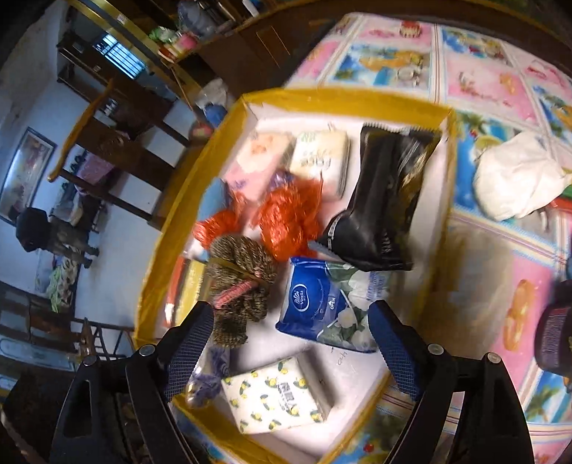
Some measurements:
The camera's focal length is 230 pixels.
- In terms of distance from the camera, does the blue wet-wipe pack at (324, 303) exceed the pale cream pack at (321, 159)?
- No.
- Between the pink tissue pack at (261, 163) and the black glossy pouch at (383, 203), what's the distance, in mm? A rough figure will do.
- Approx. 126 millimeters.
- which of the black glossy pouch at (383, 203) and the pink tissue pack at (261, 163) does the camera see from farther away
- The pink tissue pack.
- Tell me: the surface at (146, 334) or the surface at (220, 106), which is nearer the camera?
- The surface at (146, 334).
